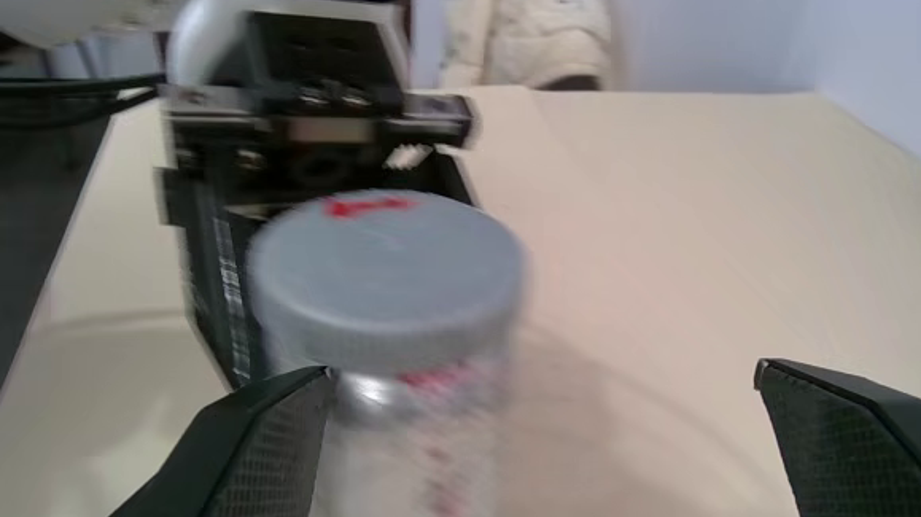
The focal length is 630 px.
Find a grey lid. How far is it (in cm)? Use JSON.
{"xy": [376, 282], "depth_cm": 11.1}
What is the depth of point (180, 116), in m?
0.130
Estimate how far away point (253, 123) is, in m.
0.134
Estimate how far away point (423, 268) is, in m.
0.116
